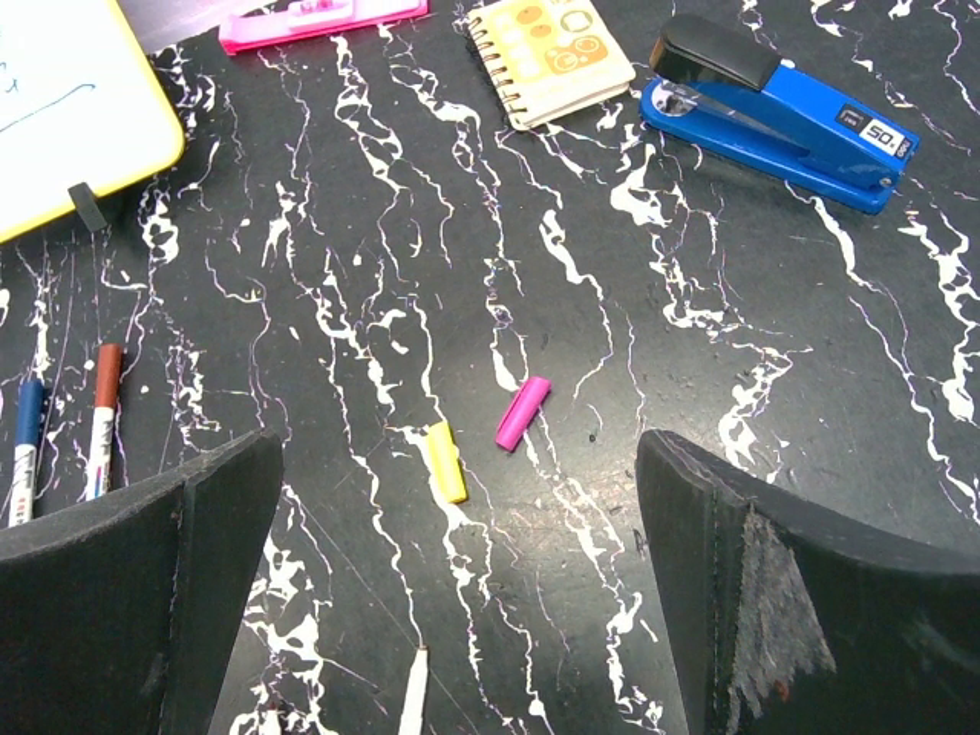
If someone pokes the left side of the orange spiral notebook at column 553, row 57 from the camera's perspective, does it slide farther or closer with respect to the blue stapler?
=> closer
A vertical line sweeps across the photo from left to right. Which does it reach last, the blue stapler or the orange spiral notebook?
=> the blue stapler
